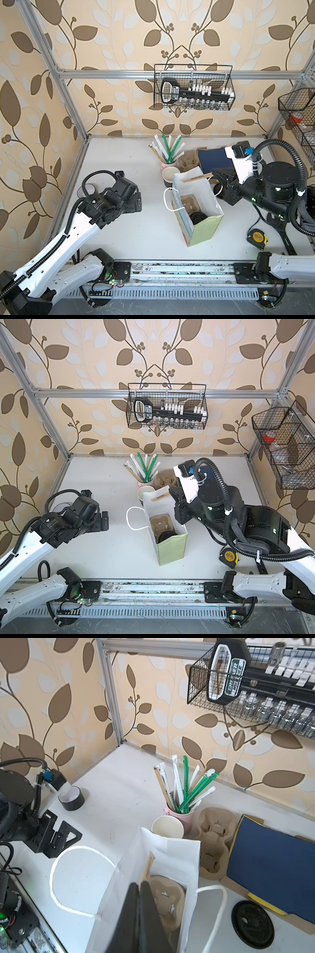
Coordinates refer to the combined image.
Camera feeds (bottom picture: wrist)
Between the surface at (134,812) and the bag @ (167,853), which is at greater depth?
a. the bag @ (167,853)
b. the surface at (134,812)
b

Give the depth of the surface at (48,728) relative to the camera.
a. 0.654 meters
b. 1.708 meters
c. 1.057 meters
a

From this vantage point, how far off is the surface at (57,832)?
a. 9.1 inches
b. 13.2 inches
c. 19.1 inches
b

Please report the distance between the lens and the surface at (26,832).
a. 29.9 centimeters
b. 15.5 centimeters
a

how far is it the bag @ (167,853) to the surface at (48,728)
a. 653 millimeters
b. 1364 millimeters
a

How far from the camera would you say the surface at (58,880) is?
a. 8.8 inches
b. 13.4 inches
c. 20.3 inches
c

